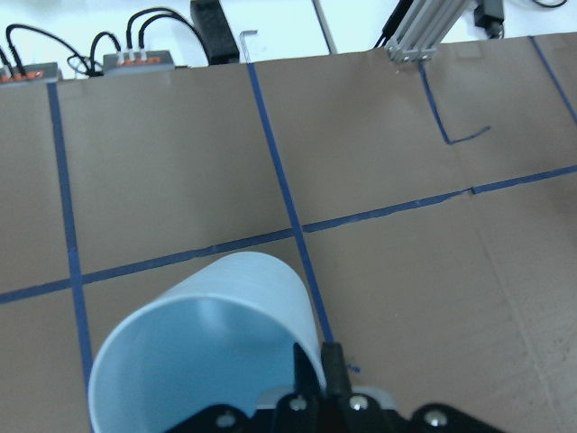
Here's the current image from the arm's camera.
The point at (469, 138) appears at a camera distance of 59.3 centimeters.
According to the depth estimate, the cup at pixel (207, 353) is 20.9 centimeters from the camera.
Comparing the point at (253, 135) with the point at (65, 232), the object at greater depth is the point at (253, 135).
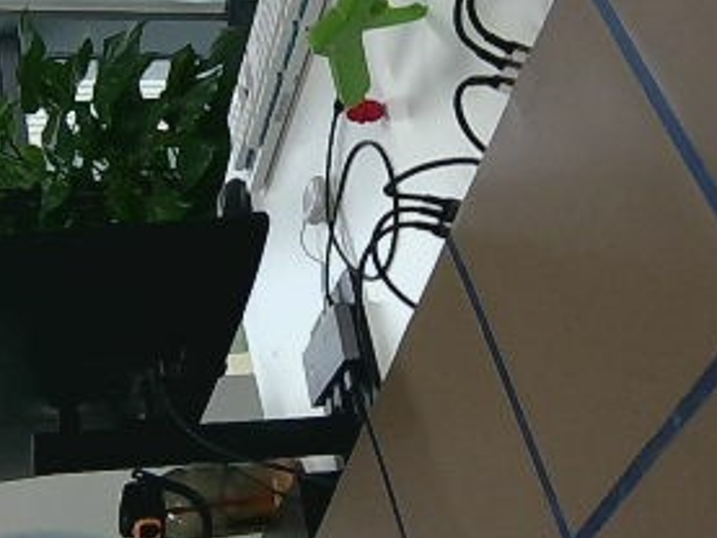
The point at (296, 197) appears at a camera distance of 141.5 centimeters.
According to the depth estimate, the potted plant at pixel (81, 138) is 300.9 centimeters from the camera.
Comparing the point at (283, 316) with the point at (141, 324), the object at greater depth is the point at (283, 316).
